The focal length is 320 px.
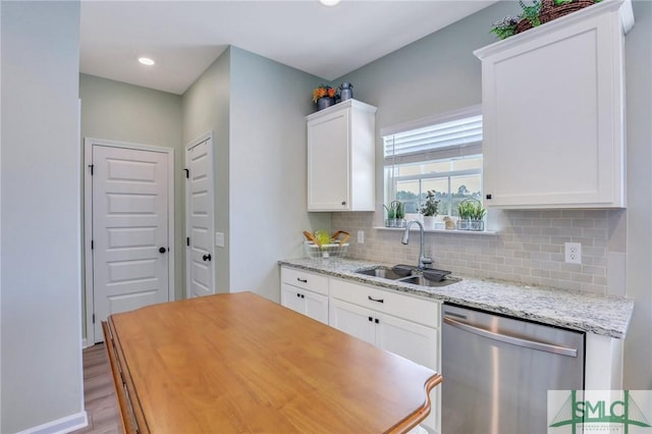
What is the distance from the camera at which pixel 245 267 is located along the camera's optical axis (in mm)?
2832

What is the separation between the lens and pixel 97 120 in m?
3.41

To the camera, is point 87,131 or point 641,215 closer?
point 641,215

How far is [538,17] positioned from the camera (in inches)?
68.6

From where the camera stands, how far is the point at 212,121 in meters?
3.11

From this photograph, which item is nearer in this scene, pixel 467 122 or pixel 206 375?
pixel 206 375

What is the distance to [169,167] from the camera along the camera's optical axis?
3893mm

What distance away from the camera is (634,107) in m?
1.66

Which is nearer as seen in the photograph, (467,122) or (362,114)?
(467,122)

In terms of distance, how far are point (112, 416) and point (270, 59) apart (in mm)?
3180

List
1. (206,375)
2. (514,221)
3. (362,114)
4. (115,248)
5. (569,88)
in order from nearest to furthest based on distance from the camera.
1. (206,375)
2. (569,88)
3. (514,221)
4. (362,114)
5. (115,248)

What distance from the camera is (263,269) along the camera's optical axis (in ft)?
9.75

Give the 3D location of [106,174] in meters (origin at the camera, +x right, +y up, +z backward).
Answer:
(-2.42, 0.47, -3.48)

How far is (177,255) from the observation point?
3914 millimetres

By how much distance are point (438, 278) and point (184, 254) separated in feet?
10.0

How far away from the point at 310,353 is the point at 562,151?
1.63 metres

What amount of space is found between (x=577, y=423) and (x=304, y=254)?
2.39 m

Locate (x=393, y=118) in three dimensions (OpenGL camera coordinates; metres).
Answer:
(0.61, 0.88, -2.83)

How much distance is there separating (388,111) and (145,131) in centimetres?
282

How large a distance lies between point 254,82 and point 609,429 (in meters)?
3.30

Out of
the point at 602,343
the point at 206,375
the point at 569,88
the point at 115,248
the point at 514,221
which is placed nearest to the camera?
the point at 206,375

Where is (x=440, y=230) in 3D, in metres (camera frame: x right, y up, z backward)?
(0.88, -0.11, -2.44)

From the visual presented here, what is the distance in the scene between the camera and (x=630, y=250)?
1667 millimetres
